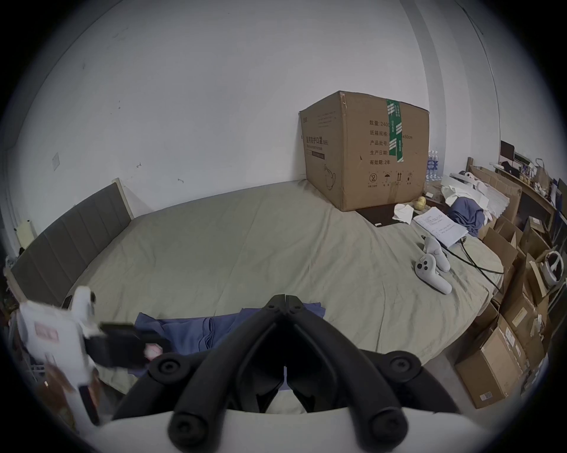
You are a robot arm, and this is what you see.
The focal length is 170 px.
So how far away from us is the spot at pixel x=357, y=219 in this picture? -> 61.8 cm
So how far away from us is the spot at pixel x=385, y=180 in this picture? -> 64.3 cm
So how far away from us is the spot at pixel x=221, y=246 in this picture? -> 56.4 cm
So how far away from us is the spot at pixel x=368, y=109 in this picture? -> 48.5 cm
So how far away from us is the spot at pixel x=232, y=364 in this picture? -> 4.7 cm
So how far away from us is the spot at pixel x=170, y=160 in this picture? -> 97.3 cm
